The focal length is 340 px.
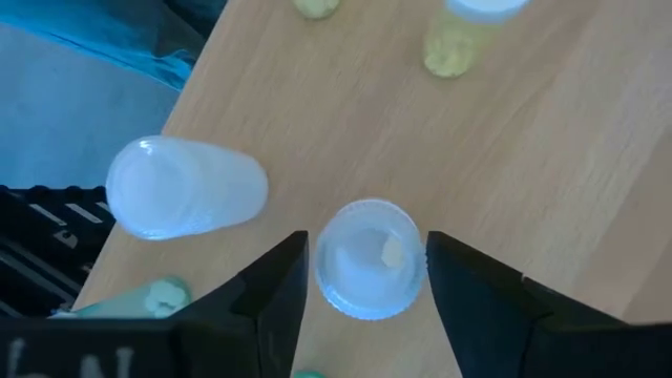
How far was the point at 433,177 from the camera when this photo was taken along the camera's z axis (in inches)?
5.78

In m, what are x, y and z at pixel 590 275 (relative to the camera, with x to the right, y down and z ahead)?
(0.106, 0.037, 0.138)

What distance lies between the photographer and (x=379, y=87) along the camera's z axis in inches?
5.90

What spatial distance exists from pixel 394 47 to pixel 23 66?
1737 millimetres

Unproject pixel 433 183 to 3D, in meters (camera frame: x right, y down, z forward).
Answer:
(0.043, -0.001, 0.147)

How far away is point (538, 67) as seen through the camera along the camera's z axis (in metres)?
0.141

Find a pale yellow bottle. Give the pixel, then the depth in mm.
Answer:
(460, 42), 141 mm

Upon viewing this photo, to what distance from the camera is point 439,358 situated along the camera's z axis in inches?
5.76

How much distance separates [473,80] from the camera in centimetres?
14.5

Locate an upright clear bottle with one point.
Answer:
(370, 258)

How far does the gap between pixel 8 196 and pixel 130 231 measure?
0.388m

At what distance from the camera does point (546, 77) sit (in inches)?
5.53

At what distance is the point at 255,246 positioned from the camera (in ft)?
0.517

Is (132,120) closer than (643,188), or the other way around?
(643,188)

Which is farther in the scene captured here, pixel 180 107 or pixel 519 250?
pixel 180 107

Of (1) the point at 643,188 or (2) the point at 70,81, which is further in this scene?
(2) the point at 70,81

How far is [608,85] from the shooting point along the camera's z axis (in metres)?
0.137

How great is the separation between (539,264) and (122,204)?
156 mm

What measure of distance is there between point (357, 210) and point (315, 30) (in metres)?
0.101
